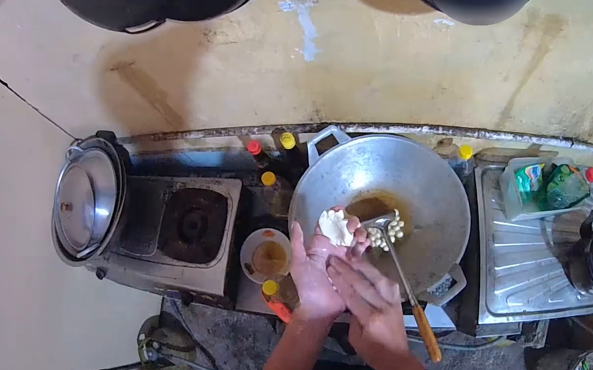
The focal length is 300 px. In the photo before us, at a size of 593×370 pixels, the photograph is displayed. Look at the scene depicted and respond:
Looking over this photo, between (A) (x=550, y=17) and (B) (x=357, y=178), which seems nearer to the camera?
(A) (x=550, y=17)

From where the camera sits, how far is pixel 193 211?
0.854m

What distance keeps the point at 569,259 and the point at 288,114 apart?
2.739 ft

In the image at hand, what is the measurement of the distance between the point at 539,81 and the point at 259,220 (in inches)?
31.23

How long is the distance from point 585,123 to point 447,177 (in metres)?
0.404

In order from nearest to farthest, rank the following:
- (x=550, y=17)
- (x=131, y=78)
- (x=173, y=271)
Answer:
1. (x=550, y=17)
2. (x=131, y=78)
3. (x=173, y=271)

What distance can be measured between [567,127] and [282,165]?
0.741 m

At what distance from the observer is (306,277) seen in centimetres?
36.2

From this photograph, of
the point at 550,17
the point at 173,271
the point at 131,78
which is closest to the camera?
the point at 550,17

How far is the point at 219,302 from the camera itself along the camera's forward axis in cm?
77.1

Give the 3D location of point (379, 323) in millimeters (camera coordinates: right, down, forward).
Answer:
(96, 164, 322)

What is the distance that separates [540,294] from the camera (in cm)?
53.8

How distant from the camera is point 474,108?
1.830 ft

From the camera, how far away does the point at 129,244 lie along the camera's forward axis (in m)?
0.854

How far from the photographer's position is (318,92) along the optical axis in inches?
24.43

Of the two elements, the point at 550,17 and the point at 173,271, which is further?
the point at 173,271

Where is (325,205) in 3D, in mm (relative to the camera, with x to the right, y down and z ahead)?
(69, 48, 725)

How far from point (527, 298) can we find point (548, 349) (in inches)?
34.26

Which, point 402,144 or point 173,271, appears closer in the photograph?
point 402,144

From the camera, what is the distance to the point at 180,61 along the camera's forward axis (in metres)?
0.563

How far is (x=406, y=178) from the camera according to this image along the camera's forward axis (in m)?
0.695

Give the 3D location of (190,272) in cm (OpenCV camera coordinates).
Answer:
(-30.0, 24.0, 78.5)

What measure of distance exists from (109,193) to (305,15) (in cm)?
70.6
